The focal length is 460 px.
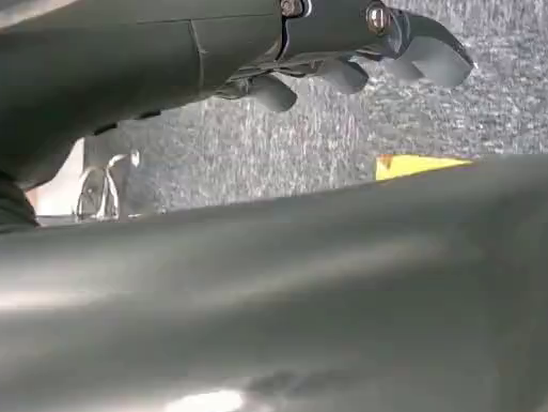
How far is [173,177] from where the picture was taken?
3.723 ft

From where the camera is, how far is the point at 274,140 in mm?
876

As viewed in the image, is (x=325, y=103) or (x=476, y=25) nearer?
(x=476, y=25)

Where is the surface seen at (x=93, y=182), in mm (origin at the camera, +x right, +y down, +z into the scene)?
(-468, -63, 1282)

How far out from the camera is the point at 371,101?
710 millimetres

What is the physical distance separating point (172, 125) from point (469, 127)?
74.1 centimetres

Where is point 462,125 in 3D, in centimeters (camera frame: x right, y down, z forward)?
(25.8, -11.0, 59.8)

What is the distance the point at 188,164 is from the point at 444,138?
638mm

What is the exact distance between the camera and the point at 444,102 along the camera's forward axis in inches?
24.18

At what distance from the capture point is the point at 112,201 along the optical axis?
127.5 centimetres

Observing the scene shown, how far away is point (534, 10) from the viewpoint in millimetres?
516

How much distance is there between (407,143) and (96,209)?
0.886m

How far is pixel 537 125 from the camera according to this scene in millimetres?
522

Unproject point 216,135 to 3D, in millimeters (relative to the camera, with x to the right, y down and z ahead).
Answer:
(-120, -152, 1007)

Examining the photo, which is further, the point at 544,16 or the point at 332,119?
the point at 332,119

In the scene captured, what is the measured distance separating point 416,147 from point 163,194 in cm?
70.2

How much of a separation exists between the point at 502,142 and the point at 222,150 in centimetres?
59.3

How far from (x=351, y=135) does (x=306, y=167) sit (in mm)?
116

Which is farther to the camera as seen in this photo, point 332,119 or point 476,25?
point 332,119

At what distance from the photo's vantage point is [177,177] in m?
1.120

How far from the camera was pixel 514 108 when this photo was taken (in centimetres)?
54.2
